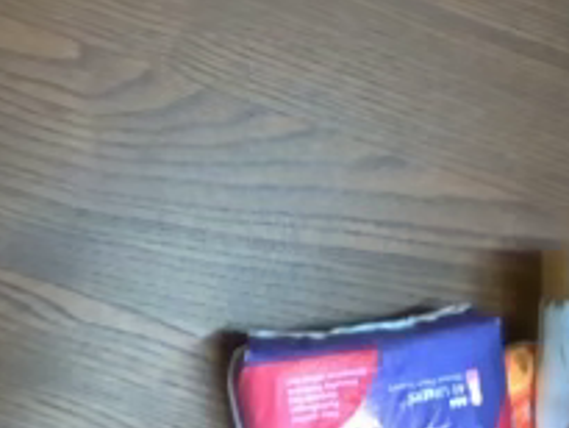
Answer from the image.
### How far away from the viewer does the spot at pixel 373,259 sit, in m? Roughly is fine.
I'd say 0.50 metres.

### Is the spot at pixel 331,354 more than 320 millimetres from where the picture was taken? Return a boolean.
True

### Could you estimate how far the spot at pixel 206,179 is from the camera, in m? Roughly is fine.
0.48 metres or so.

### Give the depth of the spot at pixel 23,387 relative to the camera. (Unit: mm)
Roughly 438 millimetres from the viewpoint.

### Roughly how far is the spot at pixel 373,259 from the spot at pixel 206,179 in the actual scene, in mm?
Looks like 101 millimetres.

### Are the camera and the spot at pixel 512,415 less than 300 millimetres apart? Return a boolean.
False

